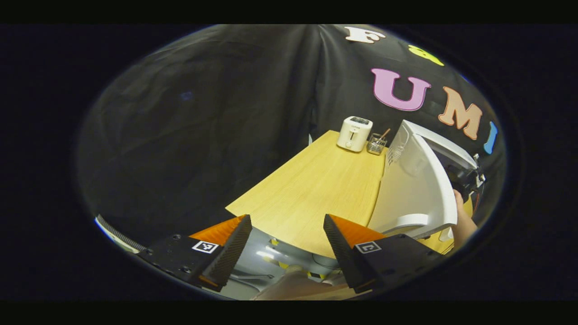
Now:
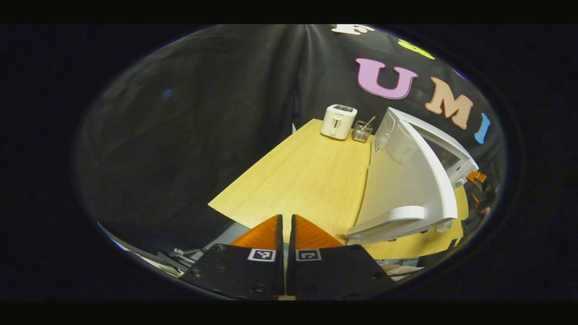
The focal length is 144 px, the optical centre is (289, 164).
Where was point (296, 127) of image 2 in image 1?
[313, 138]
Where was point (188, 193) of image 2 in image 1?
[204, 196]
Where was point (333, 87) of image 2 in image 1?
[350, 98]
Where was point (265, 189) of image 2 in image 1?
[281, 197]
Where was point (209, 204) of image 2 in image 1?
[227, 207]
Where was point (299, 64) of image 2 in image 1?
[316, 75]
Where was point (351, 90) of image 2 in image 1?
[367, 101]
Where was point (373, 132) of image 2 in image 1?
[387, 144]
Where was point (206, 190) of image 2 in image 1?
[220, 195]
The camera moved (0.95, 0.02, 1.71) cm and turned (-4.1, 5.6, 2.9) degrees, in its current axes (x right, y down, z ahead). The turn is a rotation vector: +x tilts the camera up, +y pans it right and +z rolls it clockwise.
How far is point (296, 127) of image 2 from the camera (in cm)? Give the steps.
Match in image 1: (313, 138)
Lens distortion: too large to triangulate
Depth: about 88.3 cm
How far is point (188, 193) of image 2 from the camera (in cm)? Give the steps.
Match in image 1: (204, 196)
Lens distortion: too large to triangulate
Depth: about 40.6 cm
